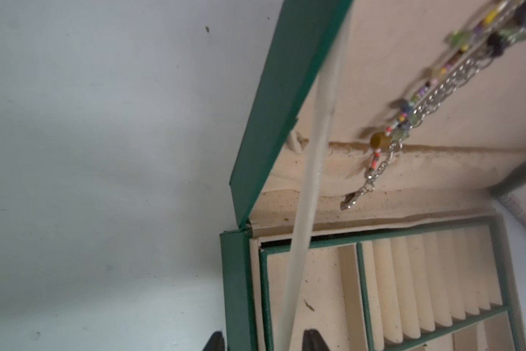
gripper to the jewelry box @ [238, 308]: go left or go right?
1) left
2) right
1) left
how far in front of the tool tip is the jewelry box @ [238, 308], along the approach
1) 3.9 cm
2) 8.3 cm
1) 3.9 cm
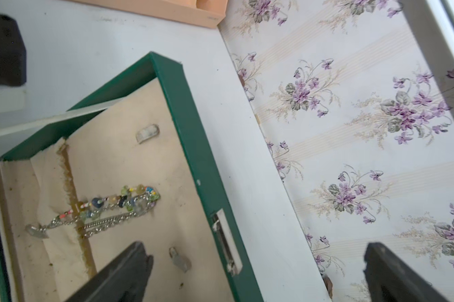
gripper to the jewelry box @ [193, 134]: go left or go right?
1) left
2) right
1) left
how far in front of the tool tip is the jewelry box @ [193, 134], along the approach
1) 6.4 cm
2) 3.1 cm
1) 6.4 cm
